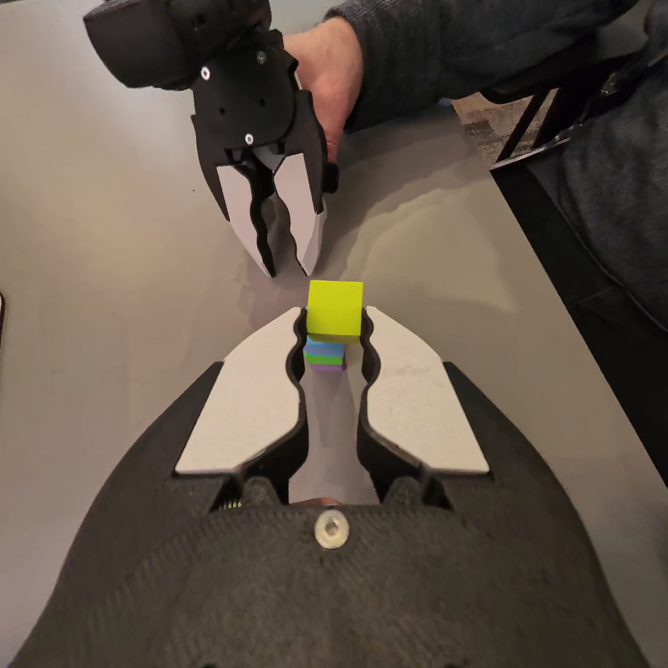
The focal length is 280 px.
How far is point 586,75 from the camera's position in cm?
29.3

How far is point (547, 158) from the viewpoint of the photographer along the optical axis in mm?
331

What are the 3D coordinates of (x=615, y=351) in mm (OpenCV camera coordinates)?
(259, 16, 257)

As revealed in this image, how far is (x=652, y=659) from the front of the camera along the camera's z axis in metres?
0.17

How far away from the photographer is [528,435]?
214mm

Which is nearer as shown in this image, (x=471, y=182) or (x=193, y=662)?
(x=193, y=662)

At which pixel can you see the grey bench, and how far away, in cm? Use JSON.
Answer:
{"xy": [108, 325], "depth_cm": 25.7}

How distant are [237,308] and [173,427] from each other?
198mm

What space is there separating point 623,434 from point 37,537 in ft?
1.45

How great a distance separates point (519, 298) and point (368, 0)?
0.27 meters

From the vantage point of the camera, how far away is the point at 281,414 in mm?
75

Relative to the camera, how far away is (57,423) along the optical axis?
231 mm

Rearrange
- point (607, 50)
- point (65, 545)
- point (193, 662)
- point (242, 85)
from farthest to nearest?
1. point (607, 50)
2. point (65, 545)
3. point (242, 85)
4. point (193, 662)

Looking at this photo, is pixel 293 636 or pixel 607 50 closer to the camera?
pixel 293 636

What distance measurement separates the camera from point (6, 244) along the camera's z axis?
0.29 meters

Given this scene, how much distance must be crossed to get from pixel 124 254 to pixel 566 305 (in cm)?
45.0

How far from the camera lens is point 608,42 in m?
0.29

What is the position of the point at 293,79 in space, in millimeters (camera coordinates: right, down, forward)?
(-26, -161, 177)
